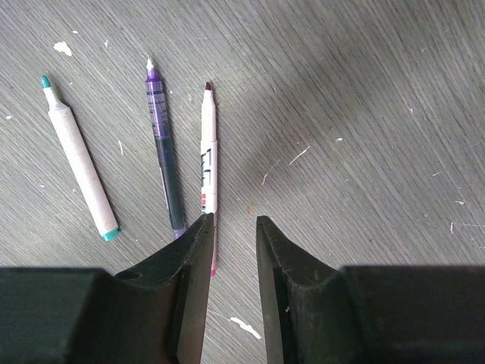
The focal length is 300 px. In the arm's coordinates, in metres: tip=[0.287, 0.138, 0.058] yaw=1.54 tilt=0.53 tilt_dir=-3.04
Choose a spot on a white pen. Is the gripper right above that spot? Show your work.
White pen: pixel (208, 139)
Going straight down, the gripper lands at: (240, 187)
Gap right in the picture ≈ -0.018 m
Gap up in the picture ≈ 0.032 m
Picture right, in the arm's axes = (cos(yaw), sin(yaw)) = (cos(1.54), sin(1.54)) = (0.031, 1.000)
Picture up, in the arm's axes = (-sin(yaw), cos(yaw)) = (-1.000, 0.031)
Move = gap right · picture right + gap up · picture up = -0.018 · (0.031, 1.000) + 0.032 · (-1.000, 0.031) = (-0.033, -0.017) m
Target = tip + move = (0.287, 0.138) + (-0.033, -0.017) = (0.254, 0.121) m
Distance to move = √((-0.033)² + (-0.017)²) = 0.037 m
Lined up (within 0.02 m)? 0.037 ≥ 0.02, so no
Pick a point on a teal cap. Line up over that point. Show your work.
Teal cap: pixel (110, 235)
Going straight down, the gripper lands at: (240, 187)
Gap right in the picture ≈ -0.091 m
Gap up in the picture ≈ -0.038 m
Picture right, in the arm's axes = (cos(yaw), sin(yaw)) = (cos(1.54), sin(1.54)) = (0.031, 1.000)
Picture up, in the arm's axes = (-sin(yaw), cos(yaw)) = (-1.000, 0.031)
Move = gap right · picture right + gap up · picture up = -0.091 · (0.031, 1.000) + (-0.038) · (-1.000, 0.031) = (0.035, -0.092) m
Target = tip + move = (0.287, 0.138) + (0.035, -0.092) = (0.322, 0.046) m
Distance to move = √(0.035² + (-0.092)²) = 0.098 m
Lined up to begin with (within 0.02 m)? 0.098 ≥ 0.02, so no
